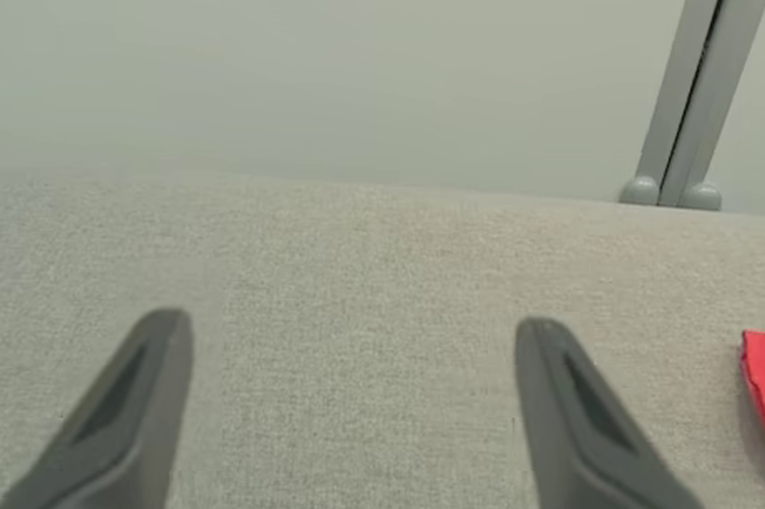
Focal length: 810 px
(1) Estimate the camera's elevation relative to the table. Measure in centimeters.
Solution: around 23.0cm
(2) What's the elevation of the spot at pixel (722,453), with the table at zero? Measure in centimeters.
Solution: around 0.0cm
